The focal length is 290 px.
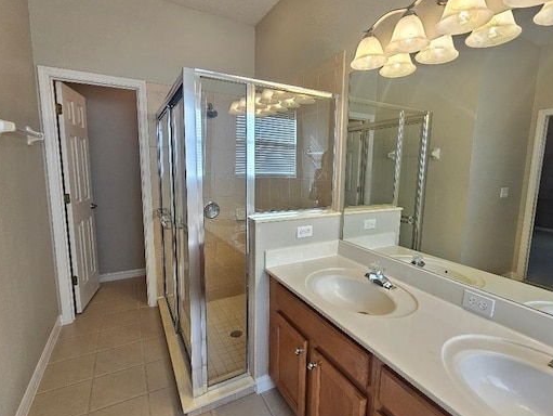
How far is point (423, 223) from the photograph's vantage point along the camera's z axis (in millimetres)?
1417

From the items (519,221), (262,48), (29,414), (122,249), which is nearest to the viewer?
(519,221)

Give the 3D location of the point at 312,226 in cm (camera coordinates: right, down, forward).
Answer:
(23, 12, 176)

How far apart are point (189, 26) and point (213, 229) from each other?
2.03 metres

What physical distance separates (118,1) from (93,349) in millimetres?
2749

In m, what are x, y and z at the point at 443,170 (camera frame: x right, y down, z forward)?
(0.78, -0.17, 1.30)

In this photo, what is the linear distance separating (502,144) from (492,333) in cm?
70

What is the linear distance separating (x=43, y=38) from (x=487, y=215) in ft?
10.3

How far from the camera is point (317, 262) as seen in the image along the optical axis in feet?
5.65

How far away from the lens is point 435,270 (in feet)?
4.26

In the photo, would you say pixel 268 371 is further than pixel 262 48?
No

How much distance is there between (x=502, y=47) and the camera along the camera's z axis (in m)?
1.05

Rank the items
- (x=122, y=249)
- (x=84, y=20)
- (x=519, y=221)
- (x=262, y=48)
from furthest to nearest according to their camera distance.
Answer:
(x=122, y=249) > (x=262, y=48) > (x=84, y=20) > (x=519, y=221)

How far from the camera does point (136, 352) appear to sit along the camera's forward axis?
217 cm

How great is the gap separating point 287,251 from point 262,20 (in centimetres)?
227

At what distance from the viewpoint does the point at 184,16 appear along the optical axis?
8.50 ft

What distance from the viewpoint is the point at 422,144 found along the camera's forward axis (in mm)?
1386

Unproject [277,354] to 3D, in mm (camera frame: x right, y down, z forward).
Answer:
(11, 836, 1636)

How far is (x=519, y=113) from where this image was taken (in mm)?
1020

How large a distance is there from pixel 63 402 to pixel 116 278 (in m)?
1.88

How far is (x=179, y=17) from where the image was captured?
2.58 m

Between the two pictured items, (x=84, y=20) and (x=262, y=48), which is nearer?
(x=84, y=20)
